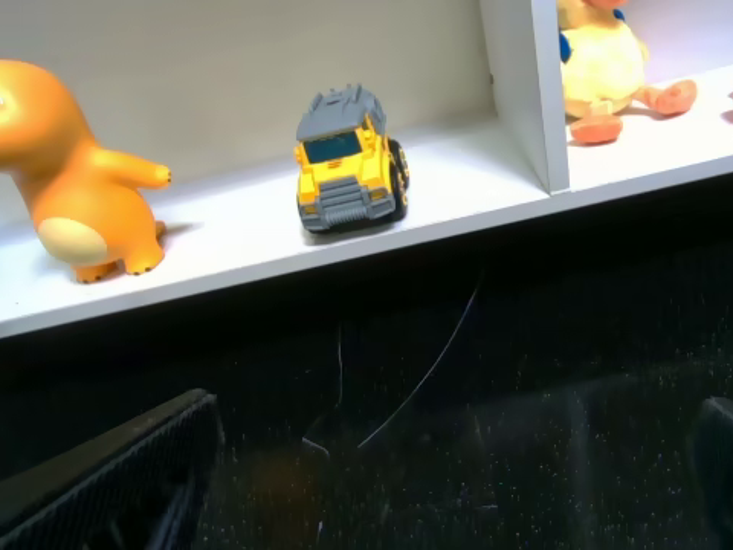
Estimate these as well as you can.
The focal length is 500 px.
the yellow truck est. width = 6.9 cm
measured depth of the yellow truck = 28.9 cm
